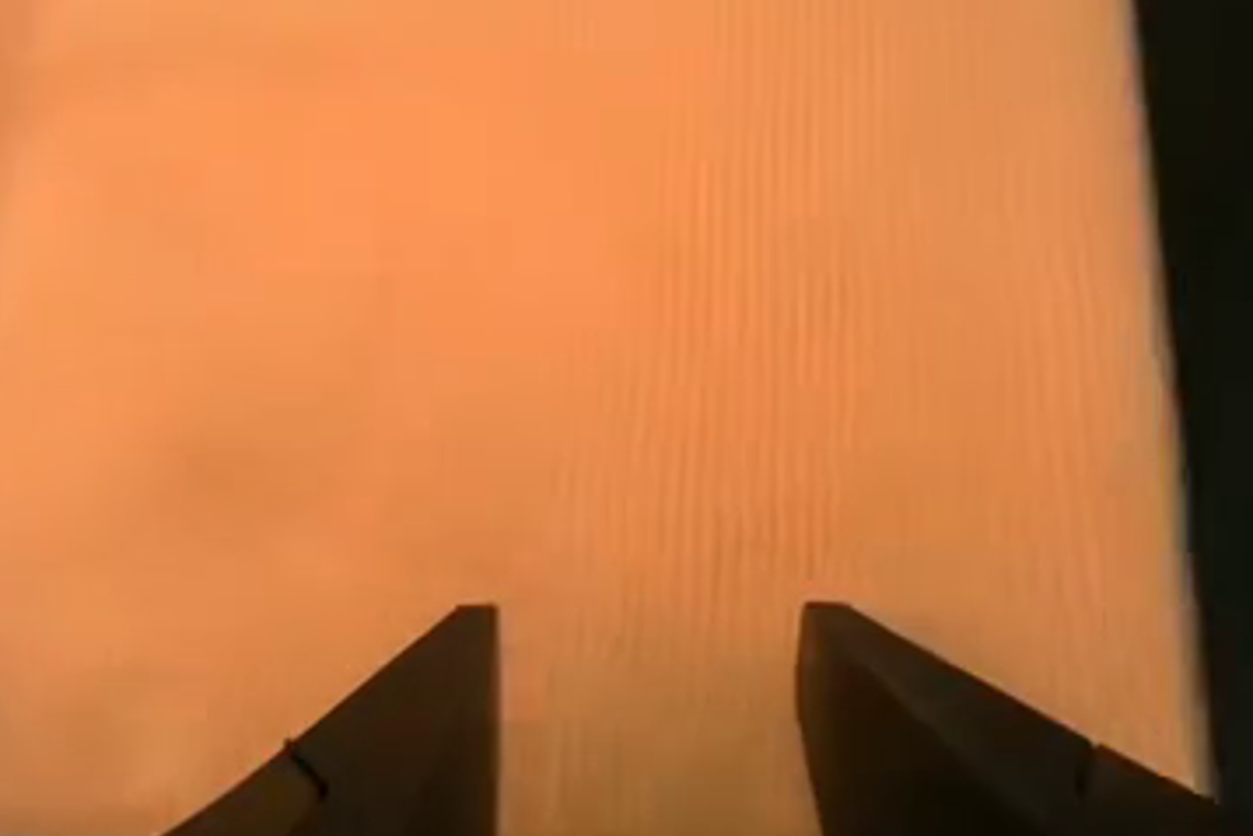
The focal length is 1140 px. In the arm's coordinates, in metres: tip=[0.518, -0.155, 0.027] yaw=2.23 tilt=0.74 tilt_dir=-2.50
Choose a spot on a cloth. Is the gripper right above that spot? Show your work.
Cloth: at (498, 225)
Where the gripper would land: (643, 695)
Gap right in the image ≈ -0.017 m
Gap up in the image ≈ 0.060 m
Image right, in the arm's axes = (cos(yaw), sin(yaw)) = (cos(2.23), sin(2.23)) = (-0.612, 0.790)
Image up, in the arm's axes = (-sin(yaw), cos(yaw)) = (-0.790, -0.612)
Move = gap right × image right + gap up × image up = -0.017 × (-0.612, 0.790) + 0.060 × (-0.790, -0.612) = (-0.037, -0.050) m
Goal = tip + move = (0.518, -0.155) + (-0.037, -0.050) = (0.481, -0.205) m
Distance to move = √((-0.037)² + (-0.050)²) = 0.062 m
Lined up (within 0.02 m)? 0.062 ≥ 0.02, so no
